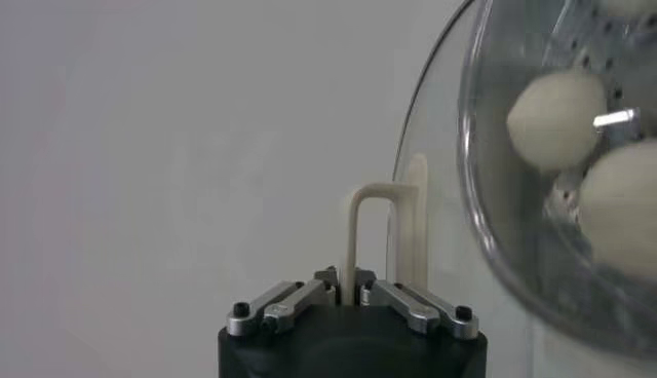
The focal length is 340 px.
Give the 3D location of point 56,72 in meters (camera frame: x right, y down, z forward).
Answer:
(-0.418, -0.180, 0.511)

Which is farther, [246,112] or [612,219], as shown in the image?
[246,112]

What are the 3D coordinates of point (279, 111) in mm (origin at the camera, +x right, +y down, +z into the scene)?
(-80, -125, 536)

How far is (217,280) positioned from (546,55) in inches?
19.68

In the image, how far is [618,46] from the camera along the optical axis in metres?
0.23

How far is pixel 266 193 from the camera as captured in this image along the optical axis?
1.739 feet

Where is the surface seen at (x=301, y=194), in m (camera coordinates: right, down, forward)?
(-0.045, 0.007, 0.531)

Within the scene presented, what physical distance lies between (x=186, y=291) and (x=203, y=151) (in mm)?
218

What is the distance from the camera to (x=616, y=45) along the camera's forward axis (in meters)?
0.23

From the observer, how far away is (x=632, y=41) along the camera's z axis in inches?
8.82

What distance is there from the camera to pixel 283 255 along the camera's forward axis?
1.727ft

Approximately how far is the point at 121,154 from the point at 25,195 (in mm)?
152

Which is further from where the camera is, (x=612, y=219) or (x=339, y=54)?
(x=339, y=54)

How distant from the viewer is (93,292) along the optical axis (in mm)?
512

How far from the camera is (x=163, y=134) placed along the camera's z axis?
0.53 metres

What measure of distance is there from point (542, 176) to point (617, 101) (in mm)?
68

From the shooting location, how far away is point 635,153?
0.490ft

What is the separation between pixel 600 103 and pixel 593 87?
1.2 cm

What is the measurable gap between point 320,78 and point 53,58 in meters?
0.41

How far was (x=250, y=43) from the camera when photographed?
53.8 centimetres
